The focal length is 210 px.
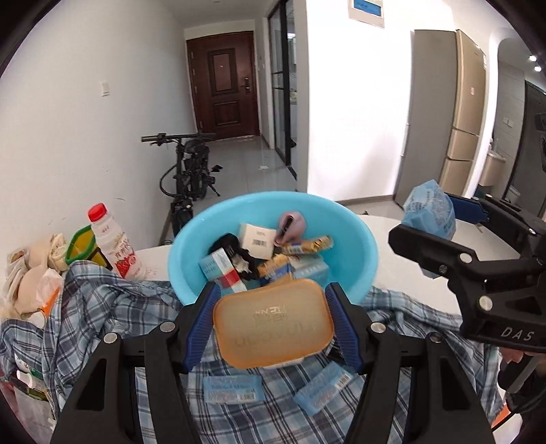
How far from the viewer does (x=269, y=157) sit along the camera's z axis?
289.5cm

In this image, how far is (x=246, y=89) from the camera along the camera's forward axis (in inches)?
125.63

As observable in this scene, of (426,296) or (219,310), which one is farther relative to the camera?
(426,296)

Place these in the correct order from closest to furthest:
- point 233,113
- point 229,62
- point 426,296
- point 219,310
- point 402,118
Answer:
point 219,310, point 426,296, point 402,118, point 229,62, point 233,113

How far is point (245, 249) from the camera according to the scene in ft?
1.171

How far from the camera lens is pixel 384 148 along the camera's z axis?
1530mm

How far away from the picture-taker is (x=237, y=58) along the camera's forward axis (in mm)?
2751

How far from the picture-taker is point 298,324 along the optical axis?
9.6 centimetres

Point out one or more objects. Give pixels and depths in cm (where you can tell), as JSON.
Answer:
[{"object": "blue plaid shirt", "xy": [102, 307], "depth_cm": 24.8}, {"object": "green-rimmed container", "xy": [80, 246]}, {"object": "red-capped drink bottle", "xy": [114, 246], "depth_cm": 30.9}, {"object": "light blue basin", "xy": [355, 239], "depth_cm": 31.5}, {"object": "orange-lidded box", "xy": [273, 321], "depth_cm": 9.6}]

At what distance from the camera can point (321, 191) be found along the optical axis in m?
1.718

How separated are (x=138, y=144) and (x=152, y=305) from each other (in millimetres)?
1407

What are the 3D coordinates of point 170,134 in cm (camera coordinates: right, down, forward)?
(-114.1, -107.4, 195.2)

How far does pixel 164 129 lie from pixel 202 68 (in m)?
2.082

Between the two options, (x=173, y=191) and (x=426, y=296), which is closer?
(x=426, y=296)

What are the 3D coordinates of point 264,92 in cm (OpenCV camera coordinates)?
(-12.2, -217.6, 277.3)

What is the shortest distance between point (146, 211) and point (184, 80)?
101.73 inches

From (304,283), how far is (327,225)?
0.939 feet

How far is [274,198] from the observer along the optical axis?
415mm
